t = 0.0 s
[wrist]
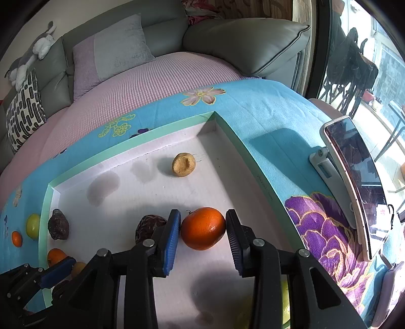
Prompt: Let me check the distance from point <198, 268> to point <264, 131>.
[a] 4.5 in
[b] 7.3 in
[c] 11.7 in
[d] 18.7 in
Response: [b]

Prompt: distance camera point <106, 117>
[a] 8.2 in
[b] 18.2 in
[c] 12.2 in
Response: [c]

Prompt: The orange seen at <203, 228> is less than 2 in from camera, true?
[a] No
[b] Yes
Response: [a]

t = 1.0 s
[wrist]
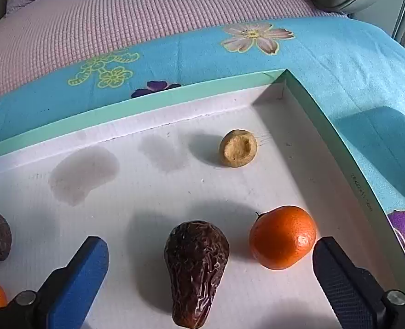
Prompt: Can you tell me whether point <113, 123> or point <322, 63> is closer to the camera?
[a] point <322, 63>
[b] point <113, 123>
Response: [b]

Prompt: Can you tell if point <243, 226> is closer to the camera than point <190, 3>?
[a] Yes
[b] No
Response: [a]

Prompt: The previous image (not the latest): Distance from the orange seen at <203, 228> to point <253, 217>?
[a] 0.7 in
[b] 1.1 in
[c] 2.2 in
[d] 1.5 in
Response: [c]

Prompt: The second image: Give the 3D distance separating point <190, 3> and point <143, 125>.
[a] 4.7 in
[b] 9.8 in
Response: [b]

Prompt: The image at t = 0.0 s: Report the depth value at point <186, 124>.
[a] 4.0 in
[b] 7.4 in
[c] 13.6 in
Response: [b]

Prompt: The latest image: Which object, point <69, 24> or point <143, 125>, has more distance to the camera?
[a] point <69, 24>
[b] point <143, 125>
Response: [a]

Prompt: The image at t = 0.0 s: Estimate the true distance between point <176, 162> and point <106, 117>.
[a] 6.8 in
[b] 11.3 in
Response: [b]

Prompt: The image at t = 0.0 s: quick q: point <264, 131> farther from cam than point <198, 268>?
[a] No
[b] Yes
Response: [b]

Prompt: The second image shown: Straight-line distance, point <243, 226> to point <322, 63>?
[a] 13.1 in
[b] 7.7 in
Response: [b]

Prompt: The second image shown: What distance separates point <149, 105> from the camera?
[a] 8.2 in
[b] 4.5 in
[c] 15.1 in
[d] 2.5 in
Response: [a]

